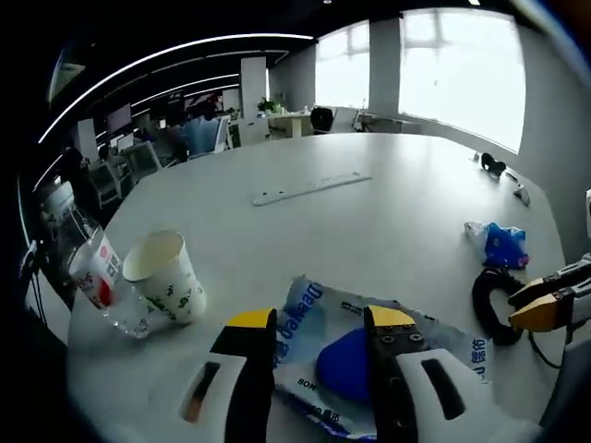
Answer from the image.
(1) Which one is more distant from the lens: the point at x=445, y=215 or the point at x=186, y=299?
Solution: point at x=445, y=215
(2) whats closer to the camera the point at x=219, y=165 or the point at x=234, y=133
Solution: point at x=219, y=165
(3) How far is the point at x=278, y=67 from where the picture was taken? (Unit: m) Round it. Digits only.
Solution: 4.71
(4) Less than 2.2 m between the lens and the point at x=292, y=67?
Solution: No.
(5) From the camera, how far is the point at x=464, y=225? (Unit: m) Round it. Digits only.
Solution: 0.29
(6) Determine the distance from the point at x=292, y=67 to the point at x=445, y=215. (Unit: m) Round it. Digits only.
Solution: 5.90
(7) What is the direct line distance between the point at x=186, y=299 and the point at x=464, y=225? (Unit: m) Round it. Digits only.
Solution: 0.44
